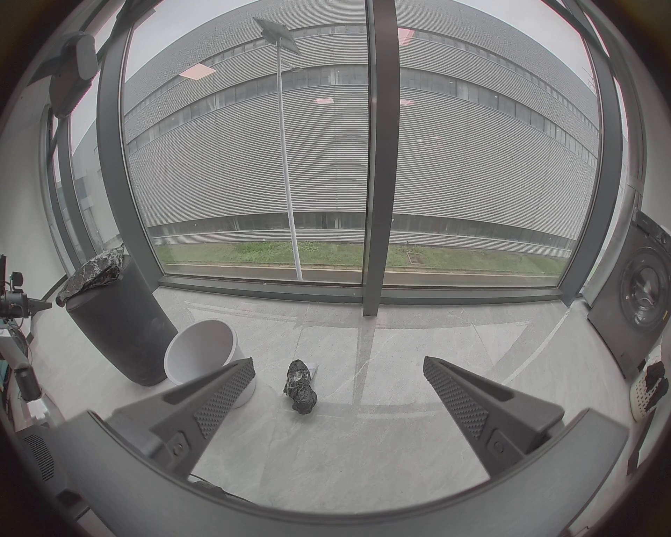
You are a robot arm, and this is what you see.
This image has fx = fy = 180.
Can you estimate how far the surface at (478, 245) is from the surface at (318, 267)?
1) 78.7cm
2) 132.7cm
1
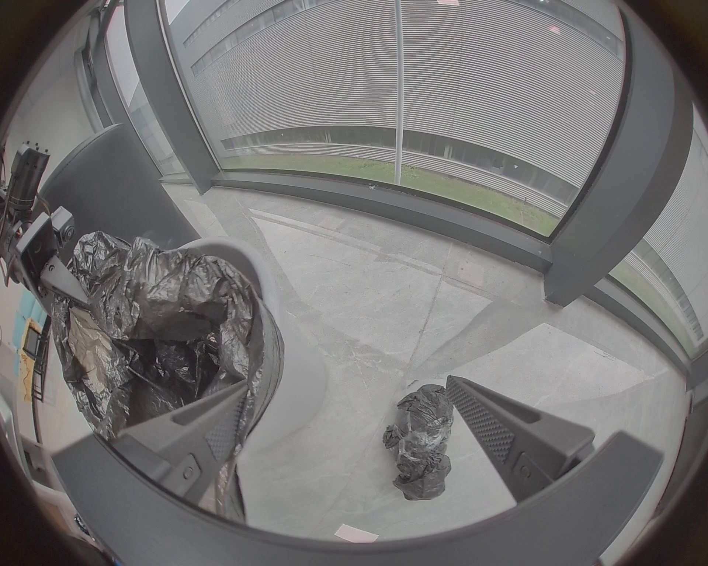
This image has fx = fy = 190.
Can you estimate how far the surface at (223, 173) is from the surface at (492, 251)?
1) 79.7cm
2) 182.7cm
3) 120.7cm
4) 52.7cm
3
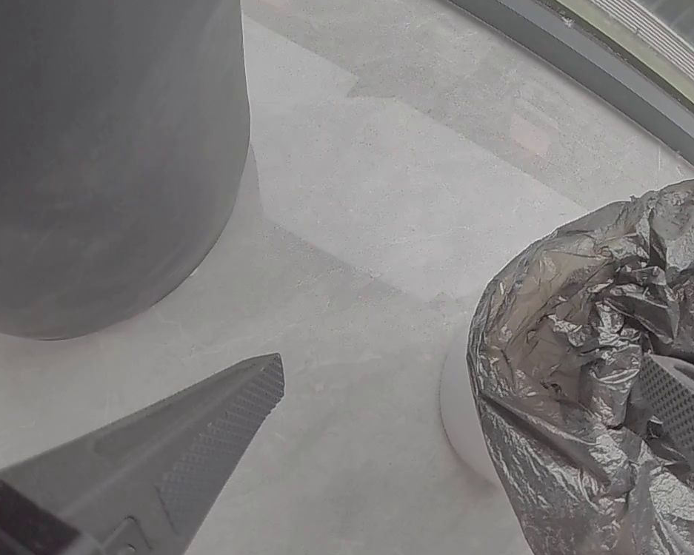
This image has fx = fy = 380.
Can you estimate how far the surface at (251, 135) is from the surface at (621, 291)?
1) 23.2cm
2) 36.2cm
2
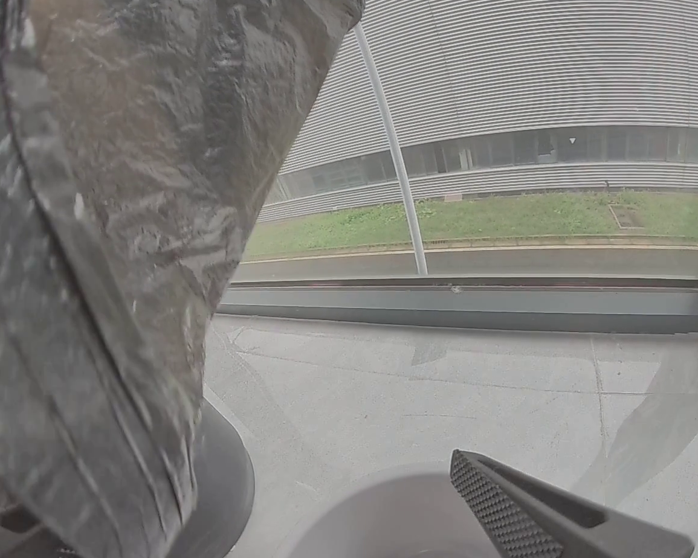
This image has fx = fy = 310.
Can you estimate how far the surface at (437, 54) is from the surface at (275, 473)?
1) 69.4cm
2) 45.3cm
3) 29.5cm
1
